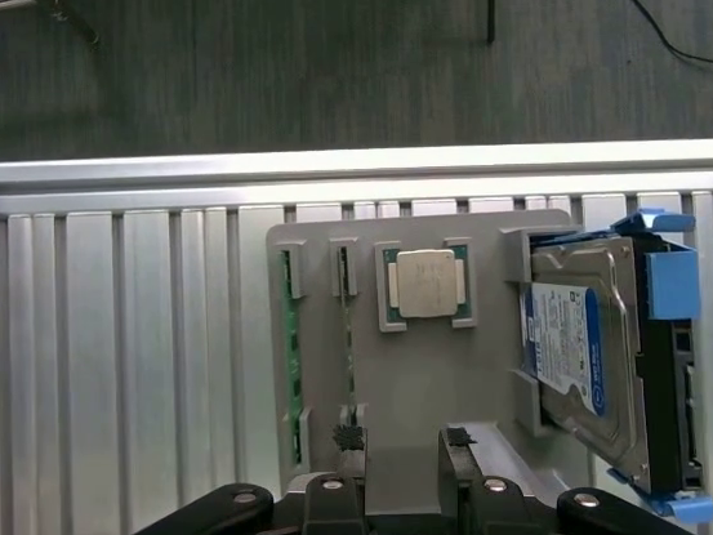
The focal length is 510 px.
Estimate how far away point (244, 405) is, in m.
0.34
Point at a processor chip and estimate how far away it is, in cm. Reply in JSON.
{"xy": [426, 285], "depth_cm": 32.9}
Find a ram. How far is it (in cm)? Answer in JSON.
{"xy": [347, 351], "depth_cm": 33.8}
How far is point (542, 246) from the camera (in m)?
0.31
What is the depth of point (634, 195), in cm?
35.7
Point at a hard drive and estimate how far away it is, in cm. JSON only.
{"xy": [573, 351], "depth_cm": 25.5}
